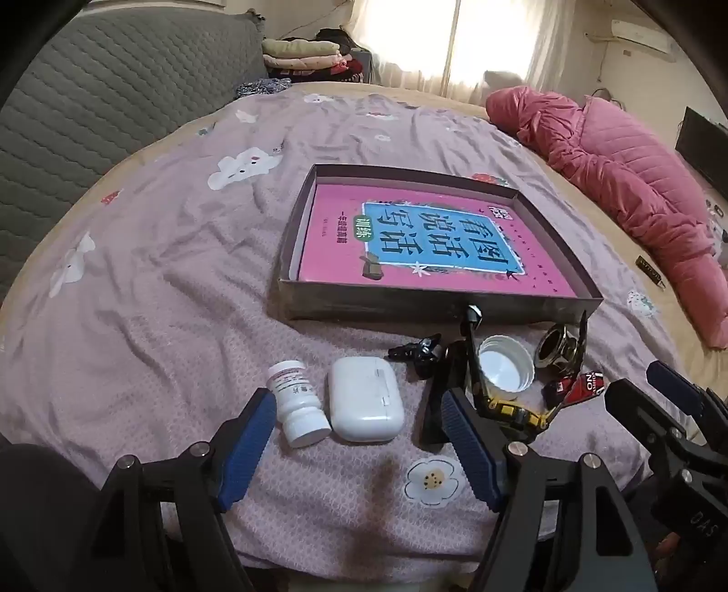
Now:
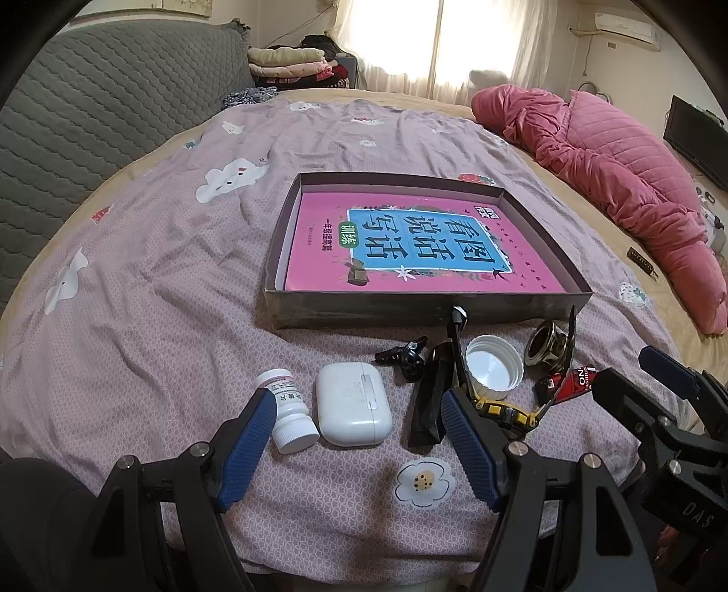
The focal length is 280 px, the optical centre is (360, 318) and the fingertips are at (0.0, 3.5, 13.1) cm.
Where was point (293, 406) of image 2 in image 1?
[305, 399]
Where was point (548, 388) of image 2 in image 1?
[557, 391]
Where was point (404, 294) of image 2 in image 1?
[418, 290]
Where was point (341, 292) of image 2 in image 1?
[356, 285]
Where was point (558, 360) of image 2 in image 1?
[567, 364]
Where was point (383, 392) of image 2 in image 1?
[396, 388]
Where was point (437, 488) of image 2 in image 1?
[446, 487]
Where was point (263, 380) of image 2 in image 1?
[275, 372]
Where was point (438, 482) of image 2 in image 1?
[448, 481]
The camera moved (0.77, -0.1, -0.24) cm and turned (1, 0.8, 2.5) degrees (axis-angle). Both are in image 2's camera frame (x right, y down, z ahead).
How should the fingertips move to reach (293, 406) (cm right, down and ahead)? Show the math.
In image 1: (305, 399)
Lens distortion: too large to triangulate
Estimated depth ≈ 14.9 cm
Right of the camera ≈ -3.8 cm
Down from the camera ≈ 5.0 cm
Offset = (right, down, depth) − fingertips = (-3.8, 5.0, 14.9) − (0.0, 3.5, 13.1) = (-3.8, 1.5, 1.8) cm
Between the fingers? no
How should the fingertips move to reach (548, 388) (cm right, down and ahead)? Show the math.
In image 1: (557, 391)
Lens distortion: too large to triangulate
Estimated depth ≈ 18.1 cm
Right of the camera ≈ 15.0 cm
Down from the camera ≈ 5.6 cm
Offset = (right, down, depth) − fingertips = (15.0, 5.6, 18.1) − (0.0, 3.5, 13.1) = (15.0, 2.1, 5.0) cm
Between the fingers? no
